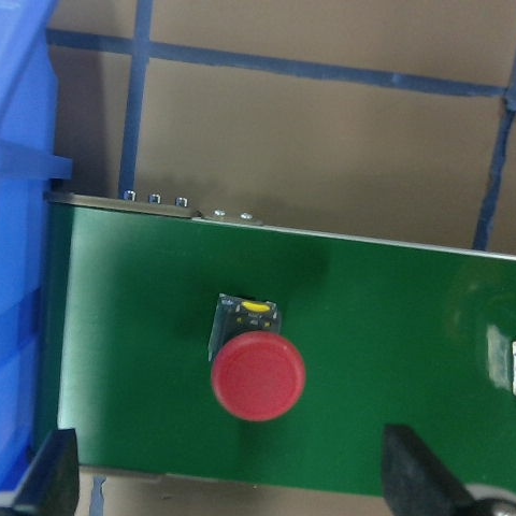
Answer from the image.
Query: Tell me how wide the red button located at (259,370) is. [mm] Answer in JSON.
Result: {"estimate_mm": 42}
Query: How far is the yellow button located at (254,306) from me, looking through this camera in mm? Answer in JSON.
Result: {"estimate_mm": 263}
Query: What is the direct line distance between the red button located at (259,370) and the yellow button located at (254,306) in mm? Answer in JSON.
Result: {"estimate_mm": 42}
